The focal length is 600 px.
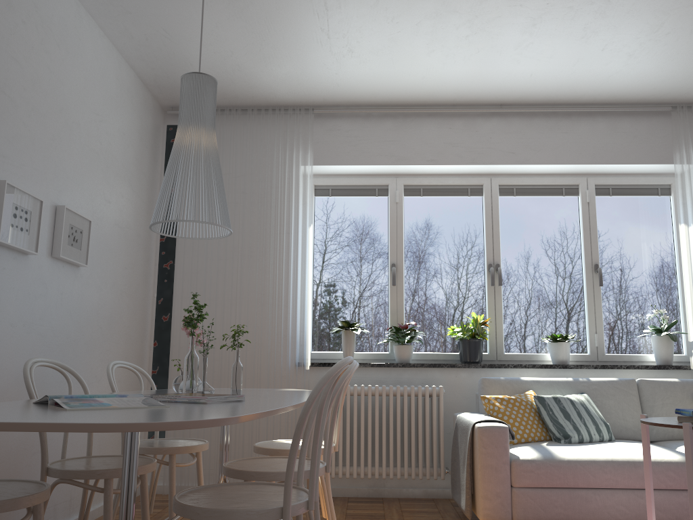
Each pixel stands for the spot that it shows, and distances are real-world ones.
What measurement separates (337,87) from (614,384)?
281 cm

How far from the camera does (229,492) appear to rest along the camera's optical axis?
1809mm

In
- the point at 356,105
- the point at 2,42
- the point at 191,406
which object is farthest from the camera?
the point at 356,105

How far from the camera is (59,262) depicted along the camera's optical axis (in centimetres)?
316

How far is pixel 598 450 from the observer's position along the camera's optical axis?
10.8 ft

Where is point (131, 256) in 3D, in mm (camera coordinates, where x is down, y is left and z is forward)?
(-93, 1476, 4122)

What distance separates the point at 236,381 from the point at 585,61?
3.14 metres

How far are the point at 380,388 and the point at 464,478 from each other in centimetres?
96

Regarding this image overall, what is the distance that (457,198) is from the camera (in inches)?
191

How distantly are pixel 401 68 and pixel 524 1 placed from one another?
974 millimetres

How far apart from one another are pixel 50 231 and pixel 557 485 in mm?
2930

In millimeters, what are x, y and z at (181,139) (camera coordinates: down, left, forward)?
(-474, 597, 2165)

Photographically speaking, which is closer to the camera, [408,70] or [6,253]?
[6,253]

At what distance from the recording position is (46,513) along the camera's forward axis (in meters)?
3.03

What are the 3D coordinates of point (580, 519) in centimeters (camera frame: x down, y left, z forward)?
(129, -121, 310)

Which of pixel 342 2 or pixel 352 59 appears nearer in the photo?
pixel 342 2

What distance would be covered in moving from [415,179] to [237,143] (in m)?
1.43

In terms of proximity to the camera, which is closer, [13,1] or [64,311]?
[13,1]

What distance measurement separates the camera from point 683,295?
15.1 ft

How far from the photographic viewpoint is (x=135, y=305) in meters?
4.20

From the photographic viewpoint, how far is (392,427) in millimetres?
4100

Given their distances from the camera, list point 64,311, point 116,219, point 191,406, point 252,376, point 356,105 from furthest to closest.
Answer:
1. point 356,105
2. point 252,376
3. point 116,219
4. point 64,311
5. point 191,406

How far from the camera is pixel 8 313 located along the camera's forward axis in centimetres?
271
